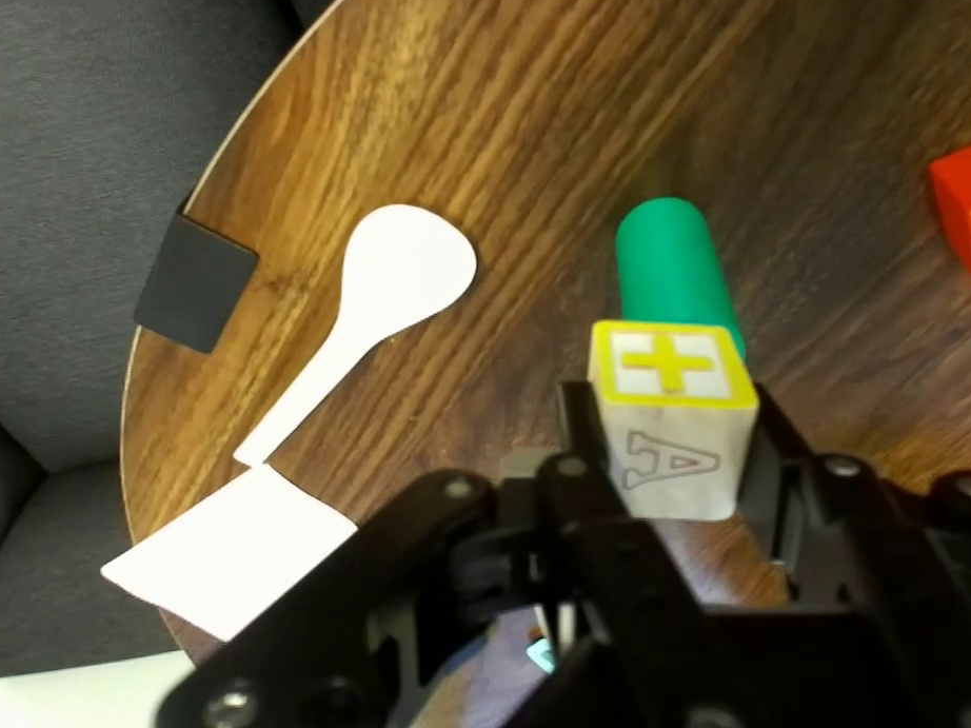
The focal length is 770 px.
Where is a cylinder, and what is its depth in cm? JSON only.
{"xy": [671, 266], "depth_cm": 20.0}
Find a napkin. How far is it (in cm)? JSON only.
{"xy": [234, 553], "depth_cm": 34.7}
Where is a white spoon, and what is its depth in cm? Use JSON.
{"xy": [401, 269], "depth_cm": 23.7}
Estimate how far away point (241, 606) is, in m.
0.374
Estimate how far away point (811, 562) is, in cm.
11.9
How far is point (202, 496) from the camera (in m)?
0.324
